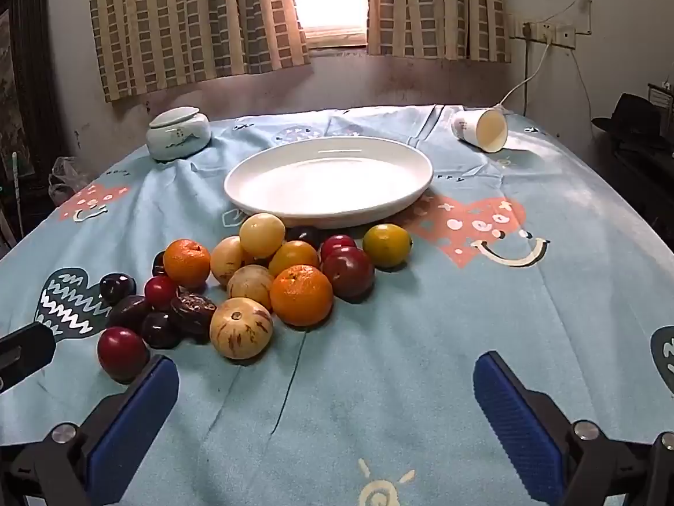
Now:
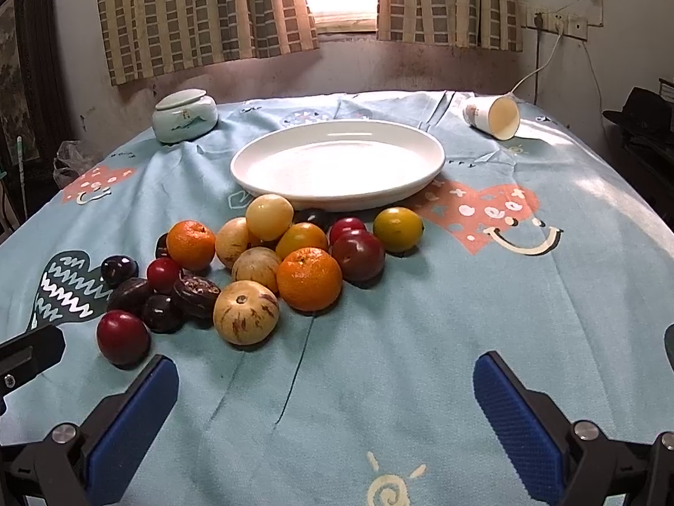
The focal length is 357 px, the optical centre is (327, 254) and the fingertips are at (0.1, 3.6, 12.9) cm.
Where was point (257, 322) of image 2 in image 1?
[251, 337]
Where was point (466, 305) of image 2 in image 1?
[453, 317]
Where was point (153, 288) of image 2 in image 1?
[151, 306]
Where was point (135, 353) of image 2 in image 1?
[134, 368]
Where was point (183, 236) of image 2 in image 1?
[179, 255]
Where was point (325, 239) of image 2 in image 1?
[316, 256]
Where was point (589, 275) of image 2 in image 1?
[575, 284]
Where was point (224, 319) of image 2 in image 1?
[220, 335]
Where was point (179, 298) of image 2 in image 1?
[177, 315]
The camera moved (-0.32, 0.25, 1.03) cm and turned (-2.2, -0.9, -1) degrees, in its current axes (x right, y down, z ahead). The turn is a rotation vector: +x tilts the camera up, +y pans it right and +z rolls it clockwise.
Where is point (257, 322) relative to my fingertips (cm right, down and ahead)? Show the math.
In image 1: (251, 337)
Lens distortion: small
Without the rotation = (251, 337) rotated by (2.2, 0.9, 1) degrees = (256, 321)
Parallax in x = 256 - 257 = -1 px, too small to triangulate
Estimated depth ~ 22.3 cm
Right of the camera = (x - centre x) * depth / focal length = (257 - 327) * 22.3 / 357 = -4.4 cm
Down from the camera = (y - centre y) * depth / focal length = (322 - 254) * 22.3 / 357 = 4.2 cm
Offset = (right, down, depth) - fingertips = (-4.4, 4.2, 22.3) - (0.1, 3.6, 12.9) = (-4.5, 0.6, 9.4) cm
Between the fingers? no
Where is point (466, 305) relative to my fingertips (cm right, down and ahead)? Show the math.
In image 1: (453, 317)
Lens distortion: small
Without the rotation = (453, 317) rotated by (2.2, 0.9, 1) degrees = (458, 305)
Parallax in x = 458 - 466 = -8 px, too small to triangulate
Estimated depth ~ 24.3 cm
Right of the camera ~ 10.1 cm
Down from the camera ~ 3.6 cm
Offset = (right, down, depth) - fingertips = (10.1, 3.6, 24.3) - (0.1, 3.6, 12.9) = (10.0, 0.0, 11.4) cm
Between the fingers? no
